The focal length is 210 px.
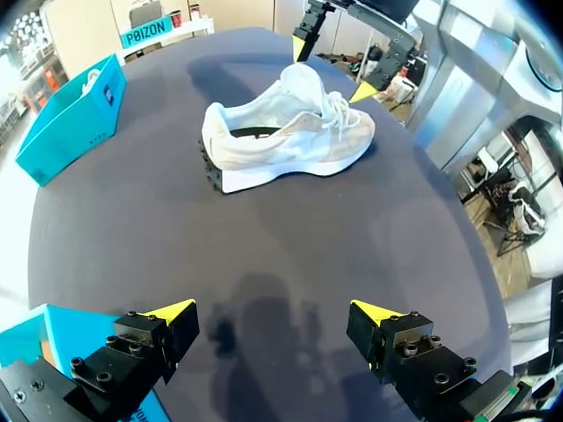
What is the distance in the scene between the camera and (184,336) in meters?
0.08

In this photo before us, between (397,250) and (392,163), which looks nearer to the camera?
(397,250)

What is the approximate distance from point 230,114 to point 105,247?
0.28 m

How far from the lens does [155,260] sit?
24.9cm

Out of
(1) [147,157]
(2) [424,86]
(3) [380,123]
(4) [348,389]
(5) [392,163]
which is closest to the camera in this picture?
(4) [348,389]

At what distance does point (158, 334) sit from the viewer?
6.2 centimetres

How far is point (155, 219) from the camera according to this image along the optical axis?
0.28 m

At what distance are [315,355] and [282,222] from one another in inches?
7.12

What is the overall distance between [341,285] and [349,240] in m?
0.06

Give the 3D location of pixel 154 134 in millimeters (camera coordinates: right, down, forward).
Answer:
(-259, -163, 360)

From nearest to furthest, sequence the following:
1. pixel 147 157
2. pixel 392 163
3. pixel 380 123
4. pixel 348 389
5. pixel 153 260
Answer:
pixel 348 389
pixel 153 260
pixel 147 157
pixel 392 163
pixel 380 123

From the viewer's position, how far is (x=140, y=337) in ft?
0.18

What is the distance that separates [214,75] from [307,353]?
645 millimetres

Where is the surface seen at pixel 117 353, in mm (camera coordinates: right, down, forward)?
(-57, 48, 44)

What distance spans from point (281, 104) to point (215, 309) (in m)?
0.29

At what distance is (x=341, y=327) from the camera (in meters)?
0.23

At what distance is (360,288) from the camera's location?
0.829ft

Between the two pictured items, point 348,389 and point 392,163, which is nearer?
point 348,389

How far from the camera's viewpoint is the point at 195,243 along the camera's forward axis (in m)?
0.27

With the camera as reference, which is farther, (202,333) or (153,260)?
(153,260)

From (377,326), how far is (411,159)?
0.41 m

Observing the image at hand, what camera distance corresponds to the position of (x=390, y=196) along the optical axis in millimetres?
324

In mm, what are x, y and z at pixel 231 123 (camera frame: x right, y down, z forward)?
(-69, -125, 276)
